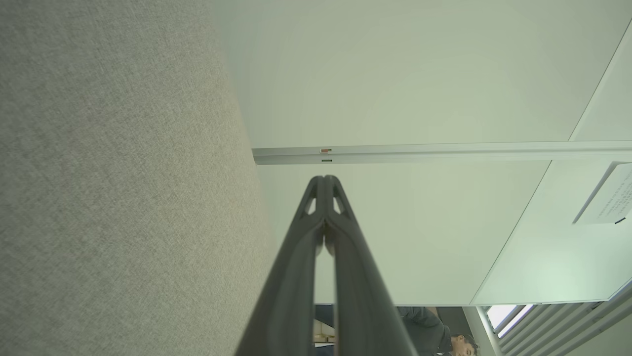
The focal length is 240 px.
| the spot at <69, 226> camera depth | 0.130 metres. |
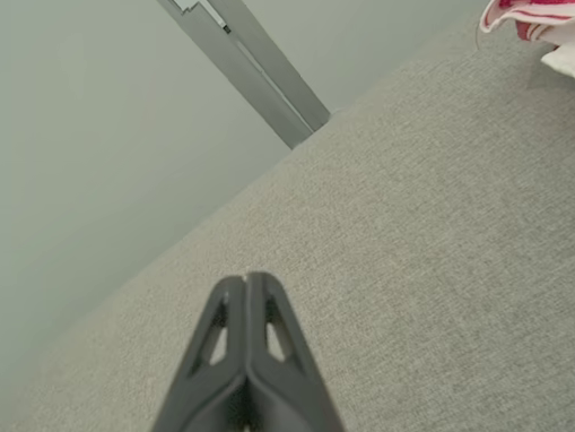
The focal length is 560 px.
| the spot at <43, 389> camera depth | 0.456 metres. |
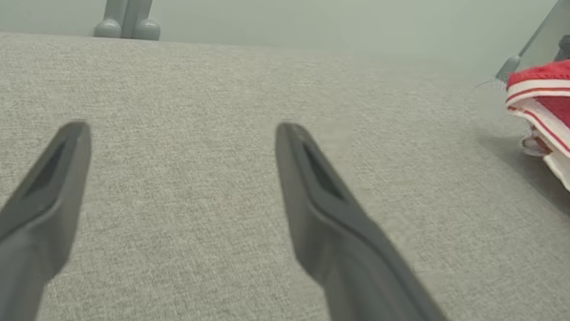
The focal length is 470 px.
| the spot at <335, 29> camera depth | 0.881 metres. |
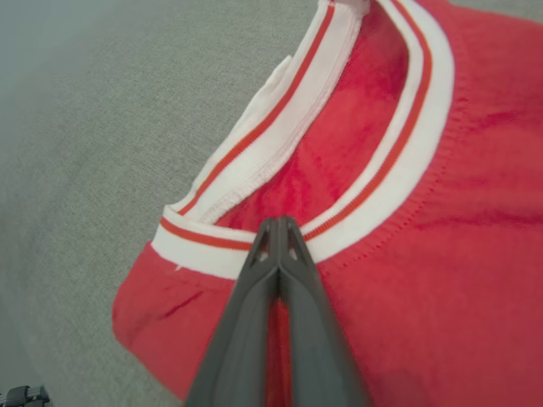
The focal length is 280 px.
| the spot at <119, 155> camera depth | 0.181 metres. |
